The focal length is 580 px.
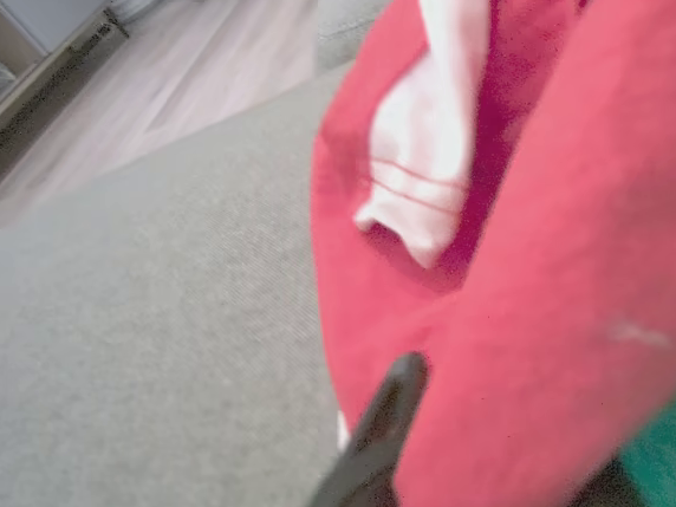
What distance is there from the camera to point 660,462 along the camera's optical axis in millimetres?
85

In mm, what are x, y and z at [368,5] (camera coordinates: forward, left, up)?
(475, -25, 189)

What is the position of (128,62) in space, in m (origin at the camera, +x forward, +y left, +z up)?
(2.566, 0.783, 0.727)

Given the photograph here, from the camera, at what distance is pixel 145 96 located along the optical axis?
2.076 metres

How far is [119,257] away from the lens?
0.847 ft

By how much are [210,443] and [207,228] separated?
0.102m

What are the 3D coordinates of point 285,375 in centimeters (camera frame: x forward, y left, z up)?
(14.9, 1.3, -3.0)

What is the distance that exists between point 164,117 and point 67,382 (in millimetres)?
1698

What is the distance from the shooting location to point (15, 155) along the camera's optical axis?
245.8 centimetres

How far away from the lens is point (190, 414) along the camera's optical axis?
0.524 feet

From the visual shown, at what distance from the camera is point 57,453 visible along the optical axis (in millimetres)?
182

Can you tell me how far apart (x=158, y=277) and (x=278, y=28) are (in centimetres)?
174.9

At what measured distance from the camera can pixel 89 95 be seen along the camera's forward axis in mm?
2515

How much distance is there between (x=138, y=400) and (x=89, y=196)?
20.1 centimetres

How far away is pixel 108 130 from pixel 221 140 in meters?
1.864

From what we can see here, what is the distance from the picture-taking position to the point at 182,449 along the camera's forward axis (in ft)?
0.500

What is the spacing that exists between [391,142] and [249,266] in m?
0.084

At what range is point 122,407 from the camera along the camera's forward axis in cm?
17.9
